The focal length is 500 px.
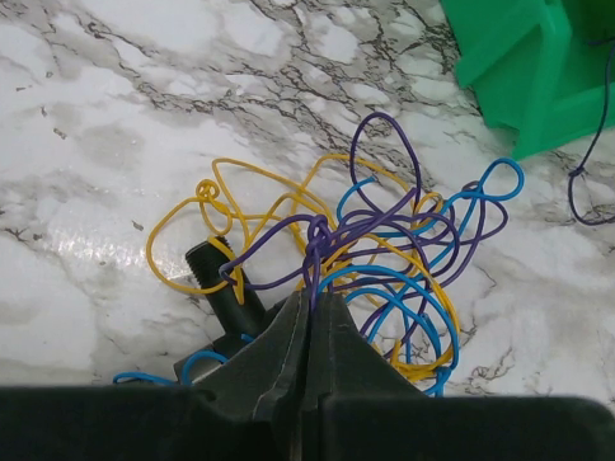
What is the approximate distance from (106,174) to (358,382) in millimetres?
189

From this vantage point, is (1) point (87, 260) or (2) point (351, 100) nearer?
(1) point (87, 260)

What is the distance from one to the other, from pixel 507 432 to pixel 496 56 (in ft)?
0.820

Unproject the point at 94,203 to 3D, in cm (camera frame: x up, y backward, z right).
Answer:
(1.2, -22.9, -9.5)

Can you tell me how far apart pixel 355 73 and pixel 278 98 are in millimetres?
45

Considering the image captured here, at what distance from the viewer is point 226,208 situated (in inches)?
9.38

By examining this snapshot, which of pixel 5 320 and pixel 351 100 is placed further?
pixel 351 100

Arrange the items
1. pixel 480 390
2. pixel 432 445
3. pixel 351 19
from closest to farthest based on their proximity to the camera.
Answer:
pixel 432 445 < pixel 480 390 < pixel 351 19

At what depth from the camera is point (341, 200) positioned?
0.252 metres

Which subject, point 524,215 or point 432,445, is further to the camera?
point 524,215

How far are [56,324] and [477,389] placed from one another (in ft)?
0.660

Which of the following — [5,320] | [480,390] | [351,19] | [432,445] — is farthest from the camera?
[351,19]

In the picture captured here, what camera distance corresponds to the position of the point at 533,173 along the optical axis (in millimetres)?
279

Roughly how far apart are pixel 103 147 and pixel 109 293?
67 millimetres

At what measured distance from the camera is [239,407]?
6.8 centimetres

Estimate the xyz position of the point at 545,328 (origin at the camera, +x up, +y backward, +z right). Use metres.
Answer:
(-0.054, -0.263, 0.131)

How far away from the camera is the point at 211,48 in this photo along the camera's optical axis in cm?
25.3

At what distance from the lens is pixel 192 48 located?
0.825ft

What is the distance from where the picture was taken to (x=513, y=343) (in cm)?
25.8

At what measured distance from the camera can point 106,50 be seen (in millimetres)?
243

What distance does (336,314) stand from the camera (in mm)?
122

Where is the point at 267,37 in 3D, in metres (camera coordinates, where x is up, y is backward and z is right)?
(0.100, -0.260, -0.020)

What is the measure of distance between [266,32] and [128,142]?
90 millimetres
